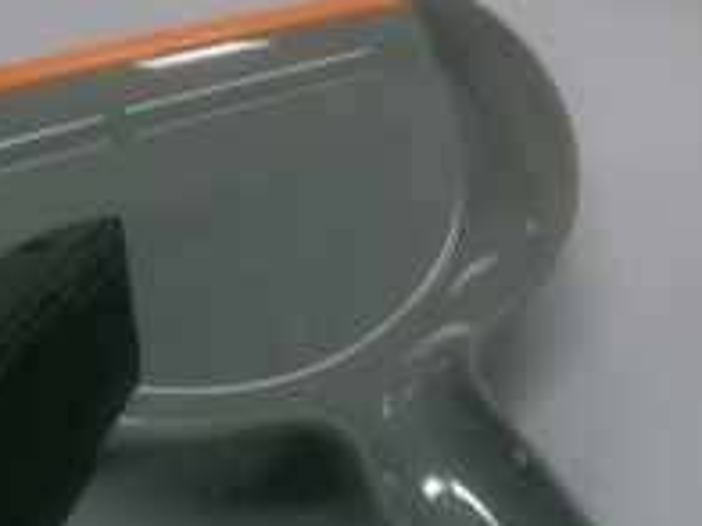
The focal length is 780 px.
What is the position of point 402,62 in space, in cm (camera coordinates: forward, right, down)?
(23.8, 1.6, -6.3)

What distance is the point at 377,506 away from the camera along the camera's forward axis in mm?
153

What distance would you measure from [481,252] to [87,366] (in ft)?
0.440

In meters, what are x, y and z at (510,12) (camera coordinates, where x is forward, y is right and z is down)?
(0.265, 0.056, -0.089)

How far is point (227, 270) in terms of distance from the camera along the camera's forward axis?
0.188 metres

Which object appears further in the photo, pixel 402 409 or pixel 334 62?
pixel 334 62

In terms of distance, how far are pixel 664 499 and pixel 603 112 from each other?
0.400 ft

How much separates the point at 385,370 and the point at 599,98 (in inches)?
4.86

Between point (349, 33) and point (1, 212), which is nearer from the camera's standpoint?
point (1, 212)

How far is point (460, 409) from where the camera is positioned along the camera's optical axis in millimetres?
168

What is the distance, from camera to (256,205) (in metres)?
0.200

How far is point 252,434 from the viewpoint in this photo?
162 millimetres

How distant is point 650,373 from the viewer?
181 millimetres

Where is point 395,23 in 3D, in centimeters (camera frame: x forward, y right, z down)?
(24.6, 1.5, -7.8)

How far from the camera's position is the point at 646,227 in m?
0.209

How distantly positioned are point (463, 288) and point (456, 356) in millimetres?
21

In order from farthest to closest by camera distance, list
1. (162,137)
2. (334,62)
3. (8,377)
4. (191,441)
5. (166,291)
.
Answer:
(334,62)
(162,137)
(166,291)
(191,441)
(8,377)

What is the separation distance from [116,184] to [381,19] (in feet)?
0.334

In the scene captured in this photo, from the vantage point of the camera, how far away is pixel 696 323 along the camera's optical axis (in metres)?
0.191

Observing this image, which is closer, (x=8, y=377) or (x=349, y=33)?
(x=8, y=377)

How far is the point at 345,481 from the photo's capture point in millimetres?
160

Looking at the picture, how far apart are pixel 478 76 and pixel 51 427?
185 mm

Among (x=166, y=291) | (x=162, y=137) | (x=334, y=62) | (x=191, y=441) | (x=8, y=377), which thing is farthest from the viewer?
(x=334, y=62)
